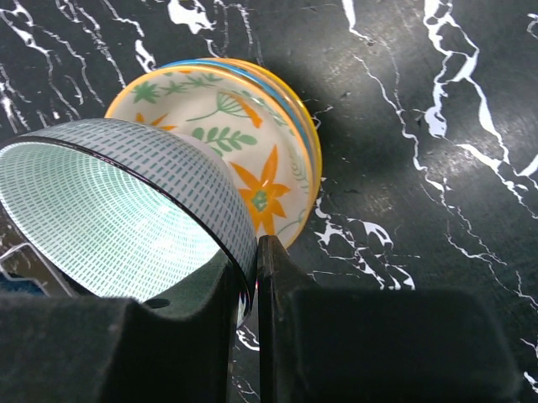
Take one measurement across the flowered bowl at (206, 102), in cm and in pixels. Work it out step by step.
Physical span ≈ 10.3 cm
Opposite edges: (147, 74), (311, 202)
Span in pixels = √((311 − 147)² + (202 − 74)²) = 208 px
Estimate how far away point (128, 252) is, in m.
0.18
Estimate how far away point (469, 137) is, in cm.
21.1
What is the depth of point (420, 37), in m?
0.20
